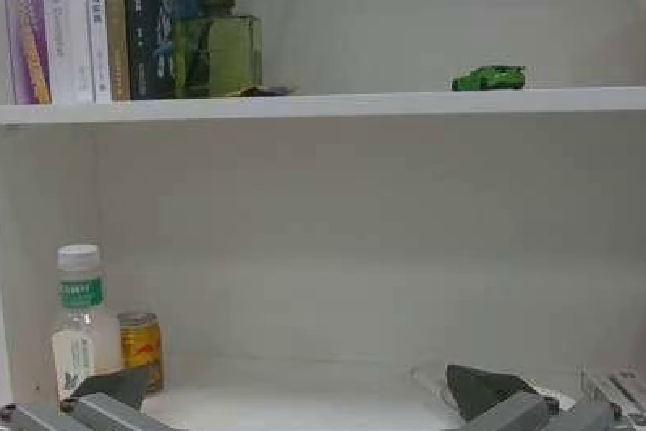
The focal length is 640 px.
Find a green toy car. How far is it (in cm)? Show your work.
Pixel: (488, 78)
Opposite edges: (452, 79), (525, 77)
Size in pixels = √((525 - 452)² + (79 - 77)²) = 73 px
True size ≈ 7.3 cm
Depth = focal length · true size / size in pixels = 640 · 7.3 / 73 = 64.0 cm
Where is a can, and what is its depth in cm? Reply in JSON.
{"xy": [138, 349], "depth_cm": 74.4}
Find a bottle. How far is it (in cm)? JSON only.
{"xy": [76, 328], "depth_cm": 62.4}
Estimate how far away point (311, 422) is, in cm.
69.1
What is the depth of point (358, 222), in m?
0.815
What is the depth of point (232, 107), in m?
0.578
